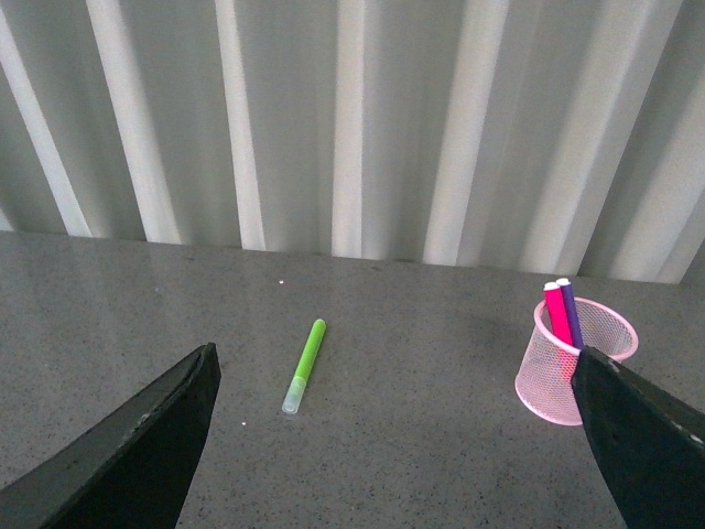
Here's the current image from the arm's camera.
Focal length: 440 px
need to line the fingers up with the green marker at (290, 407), which way, left or right?
Left.
From this vantage point, how far off is the purple pen? Round it.
Approximately 42 centimetres.
What vertical offset, in the gripper frame, lies between the green marker and the gripper's approach axis? Round it.
Down by 26 centimetres.
In the direction the gripper is pointing, how far off is the green marker? Round it.
Approximately 23 centimetres.
Checking alignment with the purple pen: does the arm go left or right?
Right.
